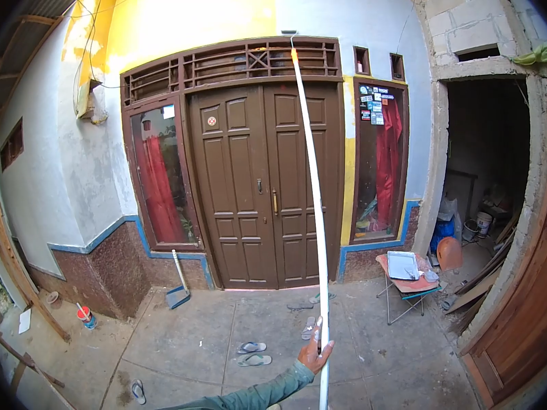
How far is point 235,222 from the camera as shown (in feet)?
6.014

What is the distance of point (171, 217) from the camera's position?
1.893 m

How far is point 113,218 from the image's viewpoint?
60.25 inches

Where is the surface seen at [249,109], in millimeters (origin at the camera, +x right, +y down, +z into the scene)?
(-182, -723, 1487)

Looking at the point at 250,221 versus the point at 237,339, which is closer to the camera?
the point at 237,339

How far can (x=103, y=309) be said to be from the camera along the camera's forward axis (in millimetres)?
1403

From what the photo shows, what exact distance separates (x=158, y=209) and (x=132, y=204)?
1.000 ft

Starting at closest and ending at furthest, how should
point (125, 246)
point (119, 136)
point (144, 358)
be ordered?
point (144, 358), point (119, 136), point (125, 246)

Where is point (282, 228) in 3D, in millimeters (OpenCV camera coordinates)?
(75, 211, 1852)

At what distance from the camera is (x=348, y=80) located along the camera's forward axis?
130.9 cm

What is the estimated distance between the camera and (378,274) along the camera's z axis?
77.54 inches

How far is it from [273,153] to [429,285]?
5.285ft

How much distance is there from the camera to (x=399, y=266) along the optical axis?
4.891 ft

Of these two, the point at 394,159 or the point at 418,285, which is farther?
the point at 394,159

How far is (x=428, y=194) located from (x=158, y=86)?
253.1 centimetres

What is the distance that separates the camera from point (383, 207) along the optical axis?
1800mm

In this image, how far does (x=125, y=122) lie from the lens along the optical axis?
1427mm

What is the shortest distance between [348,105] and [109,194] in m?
2.169

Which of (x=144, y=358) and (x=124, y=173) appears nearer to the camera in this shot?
(x=144, y=358)

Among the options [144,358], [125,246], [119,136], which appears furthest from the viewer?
[125,246]

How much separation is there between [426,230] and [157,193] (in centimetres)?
265.4

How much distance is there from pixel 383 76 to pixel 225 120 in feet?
4.272

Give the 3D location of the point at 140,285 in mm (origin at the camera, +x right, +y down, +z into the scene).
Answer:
(-1426, 854, 1813)
